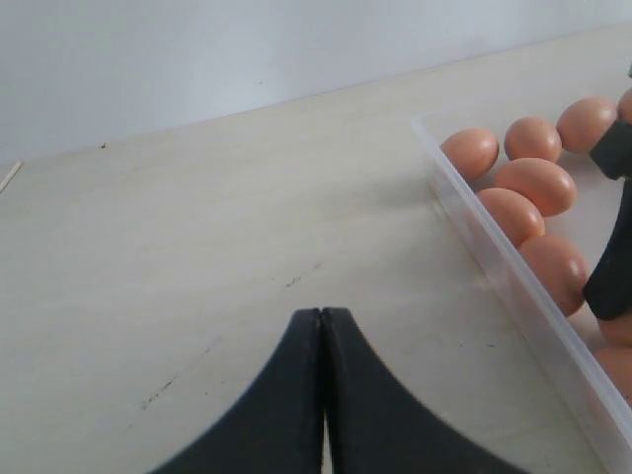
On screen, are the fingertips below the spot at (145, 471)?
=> no
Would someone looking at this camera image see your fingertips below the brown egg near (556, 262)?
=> yes
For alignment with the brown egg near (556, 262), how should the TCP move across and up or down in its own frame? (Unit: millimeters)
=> 138 to the right; 53 down
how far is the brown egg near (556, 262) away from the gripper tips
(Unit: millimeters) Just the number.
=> 213
